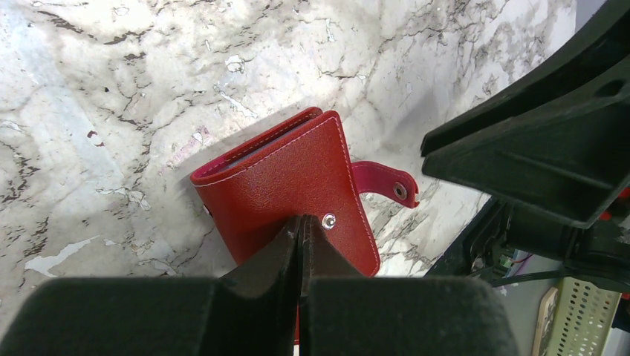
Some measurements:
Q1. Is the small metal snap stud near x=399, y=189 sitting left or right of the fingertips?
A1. Going by the photo, right.

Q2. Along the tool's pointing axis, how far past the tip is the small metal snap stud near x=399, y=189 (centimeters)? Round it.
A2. Around 2 centimeters to go.

